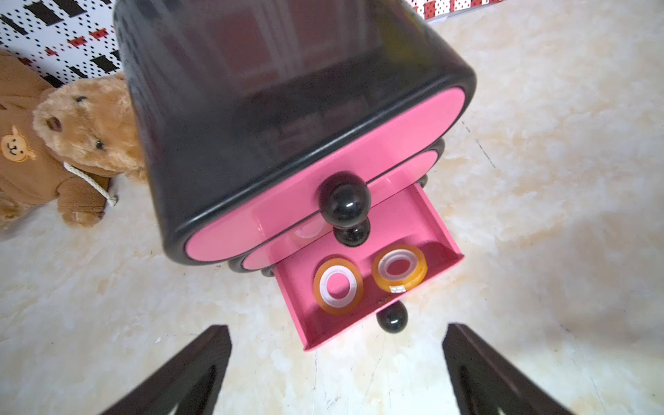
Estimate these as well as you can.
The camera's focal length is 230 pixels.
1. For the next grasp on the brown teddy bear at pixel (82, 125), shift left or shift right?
Left, judging by the image.
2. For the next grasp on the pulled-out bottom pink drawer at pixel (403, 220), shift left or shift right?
Right, judging by the image.
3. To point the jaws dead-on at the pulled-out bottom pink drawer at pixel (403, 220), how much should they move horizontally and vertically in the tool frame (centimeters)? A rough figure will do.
Go 7 cm right and 4 cm down.
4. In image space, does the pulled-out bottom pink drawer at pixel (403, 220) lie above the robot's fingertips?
Yes.
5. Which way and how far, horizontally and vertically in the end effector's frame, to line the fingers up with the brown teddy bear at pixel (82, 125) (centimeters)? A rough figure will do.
The gripper should go 28 cm left and 4 cm up.
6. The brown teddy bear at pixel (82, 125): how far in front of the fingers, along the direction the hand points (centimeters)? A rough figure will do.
About 21 cm along the axis.
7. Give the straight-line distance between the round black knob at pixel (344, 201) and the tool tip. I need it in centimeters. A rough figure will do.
About 6 cm.
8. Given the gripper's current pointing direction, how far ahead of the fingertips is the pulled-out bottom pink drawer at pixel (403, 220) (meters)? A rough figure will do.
Something like 0.16 m.
